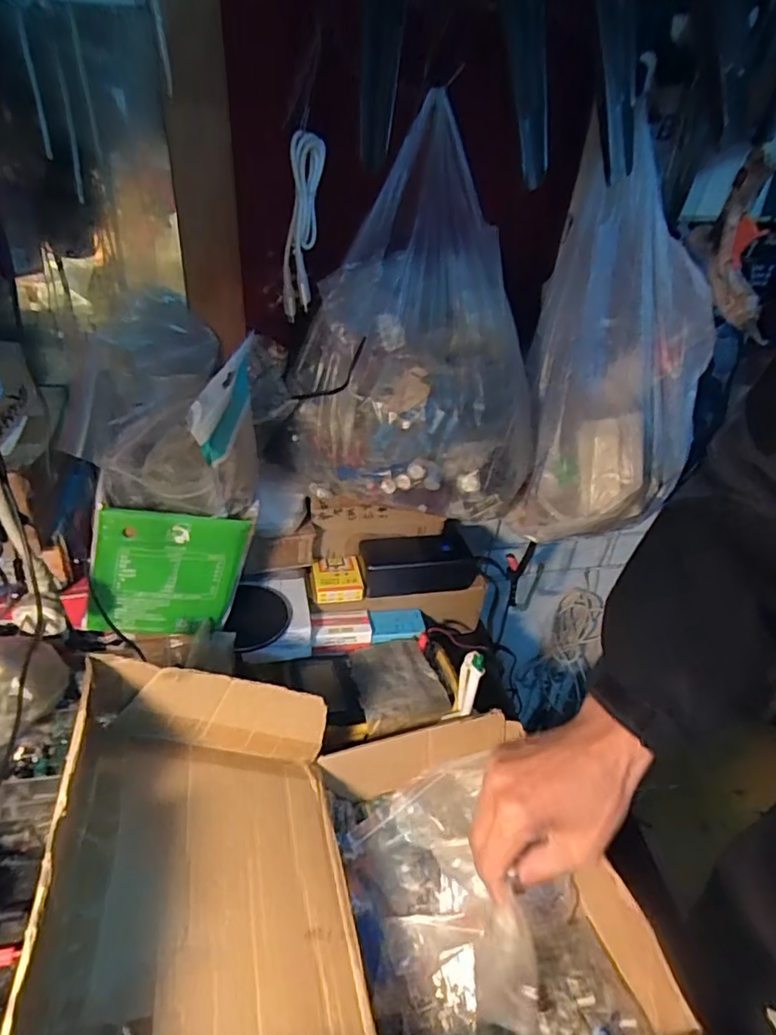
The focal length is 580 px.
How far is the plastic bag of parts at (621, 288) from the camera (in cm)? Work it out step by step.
Edges: (643, 90), (547, 541)
Physical size ≈ 43.8 cm
Size in pixels = √((643 - 547)² + (541 - 90)²) = 461 px
Distance = focal length × physical size / size in pixels = 580 × 43.8 / 461 = 55.1 cm
